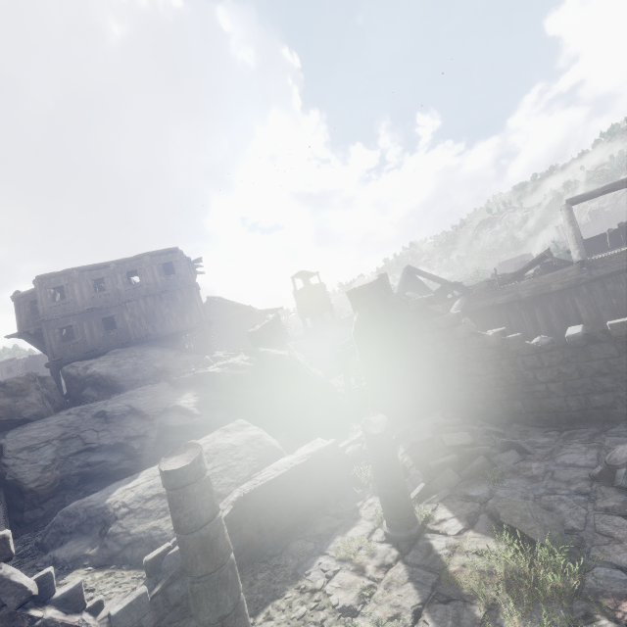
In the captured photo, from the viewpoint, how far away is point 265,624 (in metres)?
4.91

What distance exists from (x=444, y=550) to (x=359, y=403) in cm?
1308

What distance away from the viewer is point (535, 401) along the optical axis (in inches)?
346

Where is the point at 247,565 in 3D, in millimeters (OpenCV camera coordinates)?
(-1359, 5183, 6441)

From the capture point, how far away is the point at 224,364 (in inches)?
646

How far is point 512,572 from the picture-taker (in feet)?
14.6

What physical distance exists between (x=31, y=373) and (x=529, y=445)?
63.2 ft

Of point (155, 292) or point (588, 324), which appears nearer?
point (588, 324)

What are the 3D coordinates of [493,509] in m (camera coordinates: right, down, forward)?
(3.32, 3.63, 5.79)

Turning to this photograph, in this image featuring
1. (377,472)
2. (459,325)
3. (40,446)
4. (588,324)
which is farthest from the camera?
(588,324)

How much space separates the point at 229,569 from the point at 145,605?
9.68ft

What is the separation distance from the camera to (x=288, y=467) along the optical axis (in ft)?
25.6

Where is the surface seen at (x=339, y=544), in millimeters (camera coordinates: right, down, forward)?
(528, 4689, 6371)

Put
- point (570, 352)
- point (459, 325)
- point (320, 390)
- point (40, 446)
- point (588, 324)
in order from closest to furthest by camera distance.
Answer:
point (570, 352)
point (459, 325)
point (40, 446)
point (588, 324)
point (320, 390)

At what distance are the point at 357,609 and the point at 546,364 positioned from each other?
7.43 m

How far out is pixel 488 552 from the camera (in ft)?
16.5

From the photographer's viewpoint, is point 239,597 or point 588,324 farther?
point 588,324

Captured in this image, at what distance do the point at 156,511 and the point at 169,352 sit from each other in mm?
14085

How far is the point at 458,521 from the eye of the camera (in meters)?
6.02

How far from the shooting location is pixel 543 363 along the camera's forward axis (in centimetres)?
853

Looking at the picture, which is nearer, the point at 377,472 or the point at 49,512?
the point at 377,472

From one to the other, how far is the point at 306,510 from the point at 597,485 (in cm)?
596

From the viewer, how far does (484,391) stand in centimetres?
966
